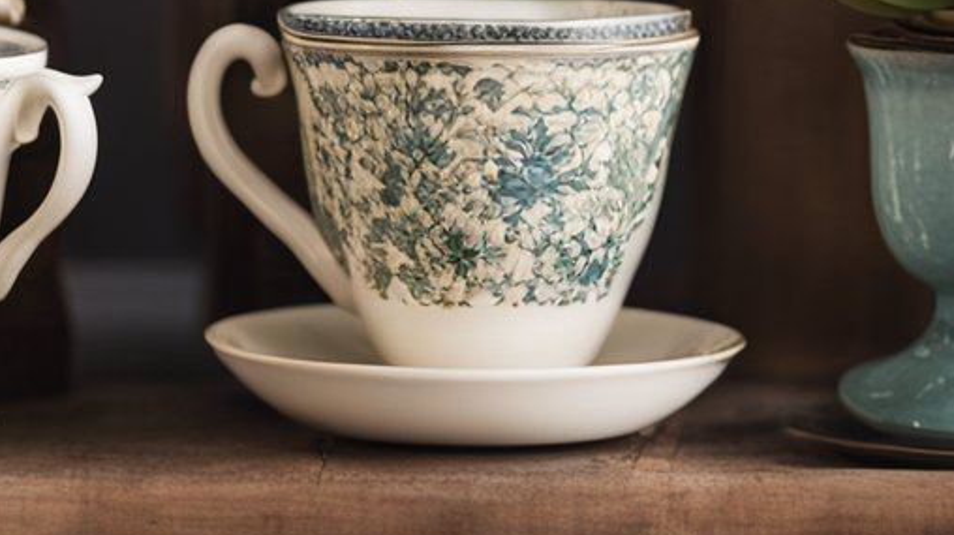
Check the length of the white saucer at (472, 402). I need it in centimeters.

My estimate is 13 centimeters.

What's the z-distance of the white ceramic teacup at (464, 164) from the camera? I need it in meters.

1.04 meters from the camera.

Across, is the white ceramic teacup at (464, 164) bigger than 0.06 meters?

Yes

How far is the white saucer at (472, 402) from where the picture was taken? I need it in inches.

41 inches.

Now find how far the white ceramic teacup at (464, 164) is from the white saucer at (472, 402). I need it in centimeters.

That's roughly 6 centimeters.

